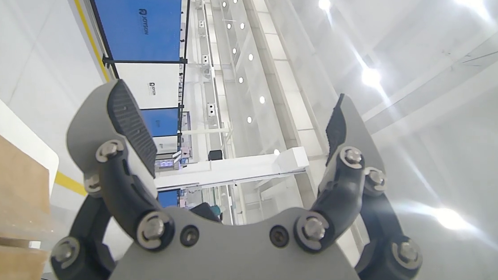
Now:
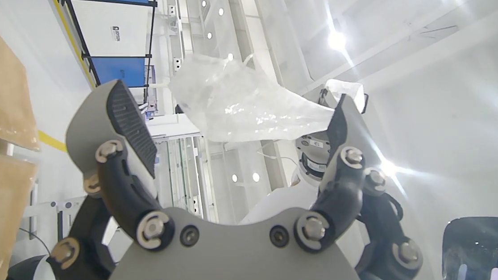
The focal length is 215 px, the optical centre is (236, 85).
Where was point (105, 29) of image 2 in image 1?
[143, 85]
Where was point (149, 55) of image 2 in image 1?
[181, 106]
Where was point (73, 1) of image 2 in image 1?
[116, 64]
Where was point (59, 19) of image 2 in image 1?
[105, 80]
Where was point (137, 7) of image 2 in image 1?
[169, 65]
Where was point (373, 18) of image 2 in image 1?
[407, 52]
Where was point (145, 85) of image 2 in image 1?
[178, 133]
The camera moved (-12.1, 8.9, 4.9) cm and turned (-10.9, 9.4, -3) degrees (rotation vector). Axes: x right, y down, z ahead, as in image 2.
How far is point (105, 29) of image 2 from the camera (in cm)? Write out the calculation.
Same point in image 1: (143, 85)
Lens distortion: small
Without the rotation = (143, 85) rotated by (10.9, -9.4, 3) degrees = (96, 35)
Shift in x = 96 − 105 = -9 px, too small to triangulate
Estimated depth ≈ 302.9 cm
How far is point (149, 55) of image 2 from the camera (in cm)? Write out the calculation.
Same point in image 1: (181, 106)
Lens distortion: small
Without the rotation = (181, 106) rotated by (10.9, -9.4, 3) degrees = (141, 61)
Shift in x = 141 − 149 = -8 px, too small to triangulate
Estimated depth ≈ 382.0 cm
